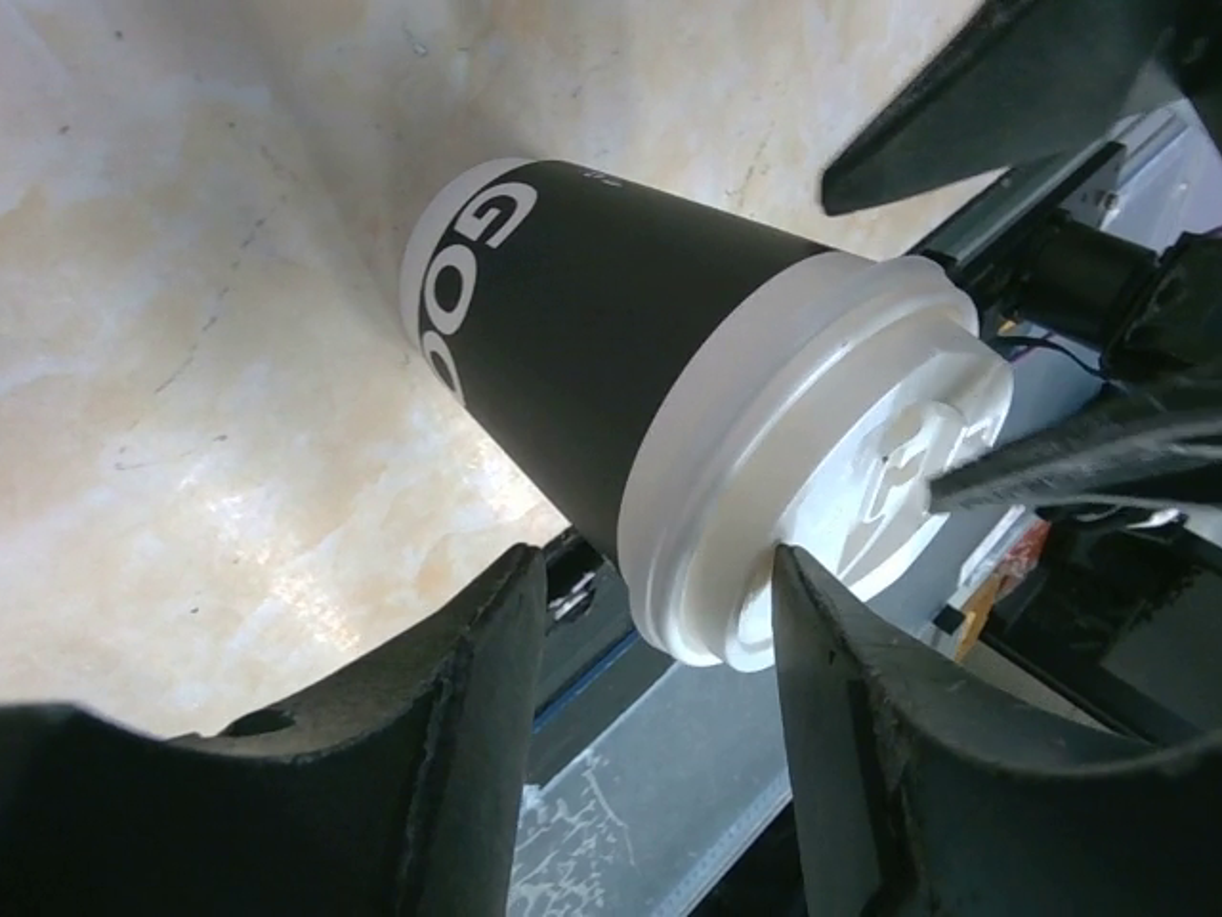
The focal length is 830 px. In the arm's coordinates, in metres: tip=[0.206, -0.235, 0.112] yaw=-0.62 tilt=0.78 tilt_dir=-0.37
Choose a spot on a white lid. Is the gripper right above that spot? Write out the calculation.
White lid: at (841, 392)
Where the gripper would land: (655, 566)
Error right in the image ≈ 0.021 m
Error up in the image ≈ 0.037 m
Image right, in the arm's axes = (cos(yaw), sin(yaw)) = (cos(-0.62), sin(-0.62)) = (0.814, -0.581)
Image up, in the arm's axes = (-sin(yaw), cos(yaw)) = (0.581, 0.814)
Move = error right × image right + error up × image up = 0.021 × (0.814, -0.581) + 0.037 × (0.581, 0.814) = (0.039, 0.018) m
Target = tip + move = (0.206, -0.235) + (0.039, 0.018) = (0.245, -0.217) m
Distance to move = √(0.039² + 0.018²) = 0.043 m
Lined up (within 0.02 m)? 0.043 ≥ 0.02, so no
